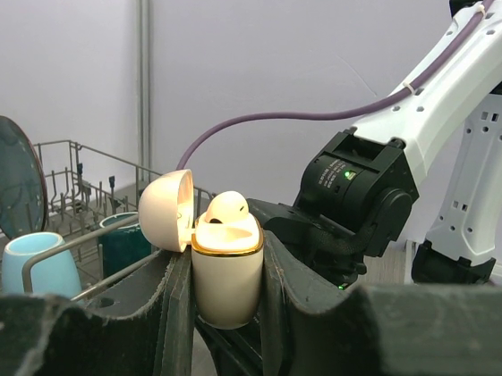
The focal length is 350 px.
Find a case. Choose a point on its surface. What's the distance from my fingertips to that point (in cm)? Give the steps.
Where the fingertips would meet: pixel (227, 236), depth ≈ 14.9 cm
Case: pixel (225, 282), depth ≈ 10.0 cm
Forward = object depth - fingertip depth = 10.0 - 14.9 = -4.9 cm
Right of the fingertips ≈ 0.1 cm
Down from the fingertips ≈ 0.7 cm
Straight-line distance = sqrt(forward^2 + right^2 + down^2) = sqrt((-4.9)^2 + 0.1^2 + 0.7^2) = 5.0 cm
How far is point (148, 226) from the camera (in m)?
0.099
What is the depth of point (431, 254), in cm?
44.1
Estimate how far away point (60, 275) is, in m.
0.383
